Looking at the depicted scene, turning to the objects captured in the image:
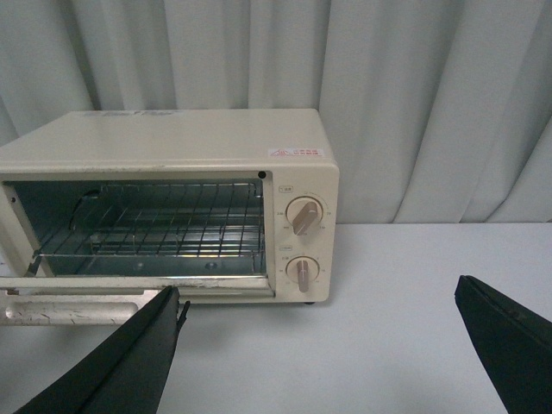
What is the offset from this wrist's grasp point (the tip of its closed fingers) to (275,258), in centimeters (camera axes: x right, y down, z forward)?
(-0.9, 2.8, 26.5)

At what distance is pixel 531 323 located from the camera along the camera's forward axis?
0.08 m

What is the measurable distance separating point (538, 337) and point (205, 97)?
0.47 metres

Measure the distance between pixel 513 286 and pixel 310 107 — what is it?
0.37 meters

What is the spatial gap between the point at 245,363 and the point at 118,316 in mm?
166

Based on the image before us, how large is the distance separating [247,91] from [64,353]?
389 mm

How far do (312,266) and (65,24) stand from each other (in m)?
0.44

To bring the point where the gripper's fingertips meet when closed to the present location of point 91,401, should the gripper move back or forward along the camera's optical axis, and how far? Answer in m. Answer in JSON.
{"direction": "back", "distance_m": 0.039}

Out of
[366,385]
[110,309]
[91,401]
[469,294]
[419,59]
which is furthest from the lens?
[419,59]

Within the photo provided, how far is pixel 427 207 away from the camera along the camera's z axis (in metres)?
0.56

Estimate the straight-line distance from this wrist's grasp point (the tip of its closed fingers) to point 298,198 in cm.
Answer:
23.0

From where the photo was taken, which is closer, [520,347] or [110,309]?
[520,347]

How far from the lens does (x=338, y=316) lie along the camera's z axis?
16.50 inches

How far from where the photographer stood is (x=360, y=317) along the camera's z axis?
41.7 centimetres

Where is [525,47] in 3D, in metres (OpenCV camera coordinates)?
(0.298, -0.197, 0.408)

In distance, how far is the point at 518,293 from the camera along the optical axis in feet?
1.50

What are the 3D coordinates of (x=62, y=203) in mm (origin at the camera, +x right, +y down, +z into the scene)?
(-264, -9, 421)

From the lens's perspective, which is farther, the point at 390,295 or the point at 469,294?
the point at 390,295

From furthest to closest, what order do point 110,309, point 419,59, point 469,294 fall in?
point 419,59 → point 110,309 → point 469,294

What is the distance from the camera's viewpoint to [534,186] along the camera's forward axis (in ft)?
1.76

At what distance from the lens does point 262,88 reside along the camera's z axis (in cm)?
46.8

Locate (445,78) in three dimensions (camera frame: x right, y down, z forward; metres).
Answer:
(0.214, -0.169, 0.432)

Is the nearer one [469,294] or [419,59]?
[469,294]

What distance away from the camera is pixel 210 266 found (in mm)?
442

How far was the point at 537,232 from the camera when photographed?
0.57 metres

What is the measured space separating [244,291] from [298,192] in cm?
13.9

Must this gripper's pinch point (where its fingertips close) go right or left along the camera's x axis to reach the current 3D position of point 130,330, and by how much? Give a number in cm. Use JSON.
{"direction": "left", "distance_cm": 4.2}
